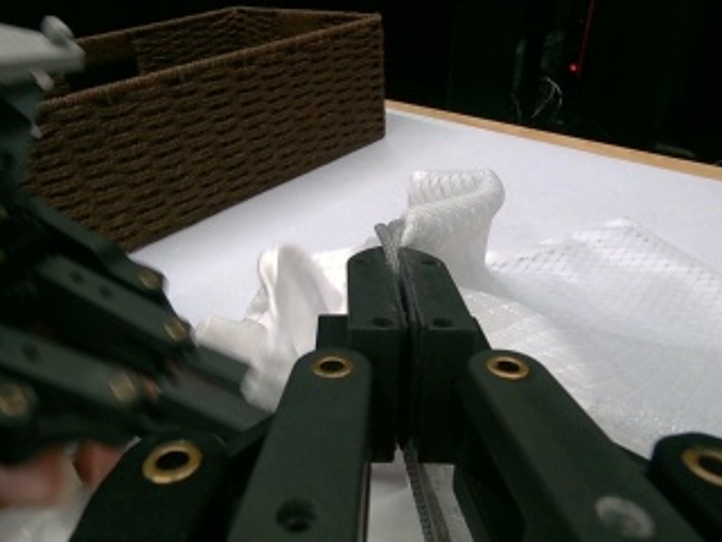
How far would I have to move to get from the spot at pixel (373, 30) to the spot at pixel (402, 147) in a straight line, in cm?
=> They're about 11 cm apart.
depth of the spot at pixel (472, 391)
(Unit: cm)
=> Roughly 7 cm.
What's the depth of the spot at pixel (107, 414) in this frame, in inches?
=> Roughly 5 in.
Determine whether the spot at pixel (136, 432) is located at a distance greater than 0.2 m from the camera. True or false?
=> False
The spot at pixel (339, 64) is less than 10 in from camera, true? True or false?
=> False
